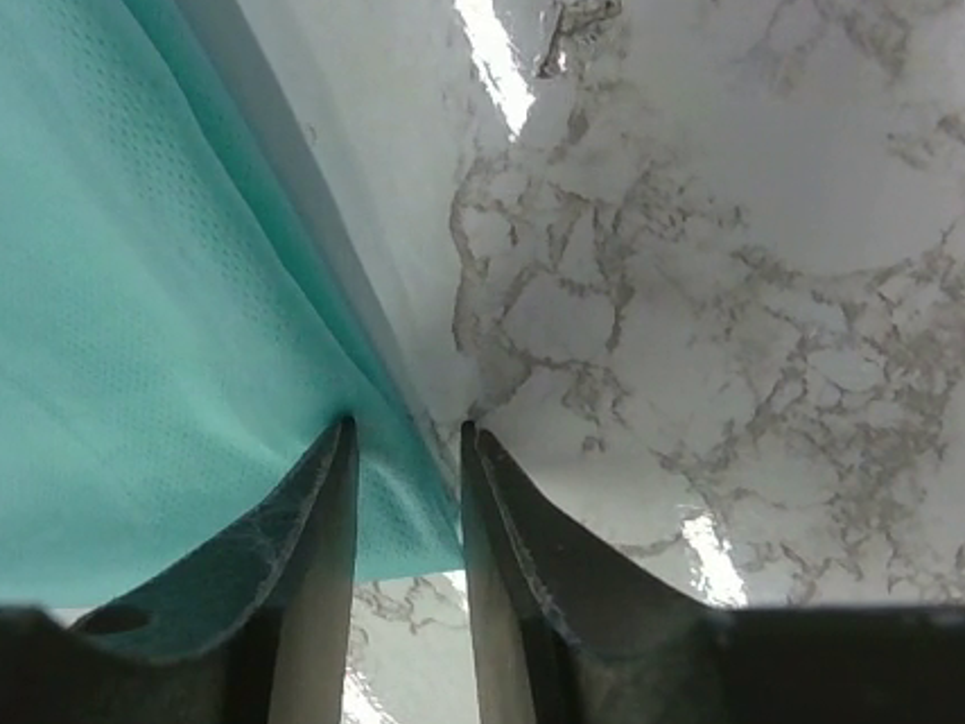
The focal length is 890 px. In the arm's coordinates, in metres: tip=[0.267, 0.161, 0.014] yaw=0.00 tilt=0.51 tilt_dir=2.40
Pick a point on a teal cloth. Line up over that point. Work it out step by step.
Teal cloth: pixel (28, 333)
Spot straight below the gripper: (411, 442)
Error right in the picture ≈ -0.074 m
Error up in the picture ≈ 0.009 m
Picture right, in the arm's axes = (cos(yaw), sin(yaw)) = (cos(0.00), sin(0.00)) = (1.000, 0.000)
Picture up, in the arm's axes = (-sin(yaw), cos(yaw)) = (0.000, 1.000)
Move = error right × picture right + error up × picture up = -0.074 × (1.000, 0.000) + 0.009 × (0.000, 1.000) = (-0.074, 0.009) m
Goal = tip + move = (0.267, 0.161) + (-0.074, 0.009) = (0.193, 0.170) m
Distance to move = √((-0.074)² + 0.009²) = 0.075 m
Already lined up (within 0.02 m)? 0.075 ≥ 0.02, so no
